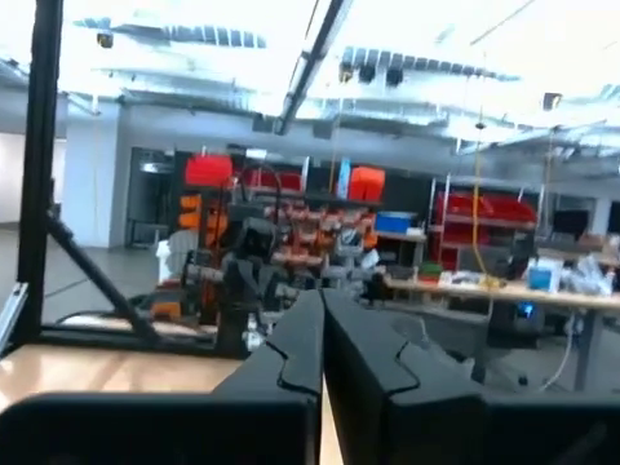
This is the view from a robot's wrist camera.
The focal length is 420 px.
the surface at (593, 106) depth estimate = 4.738 m
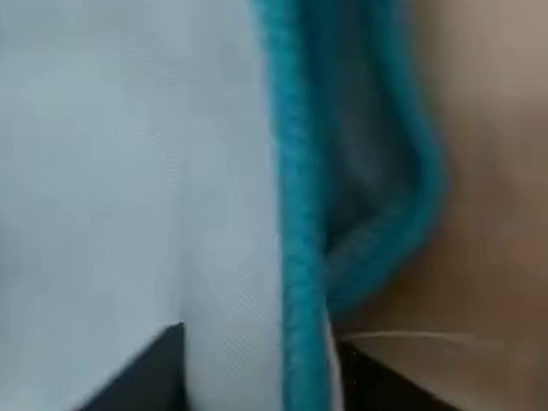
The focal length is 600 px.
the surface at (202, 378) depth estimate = 0.082 m
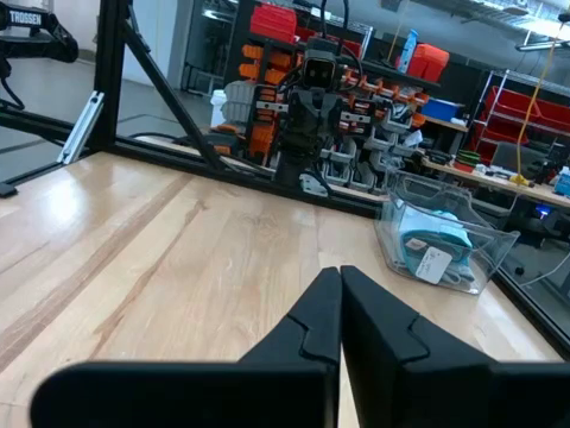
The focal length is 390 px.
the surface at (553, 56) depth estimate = 4.456 m
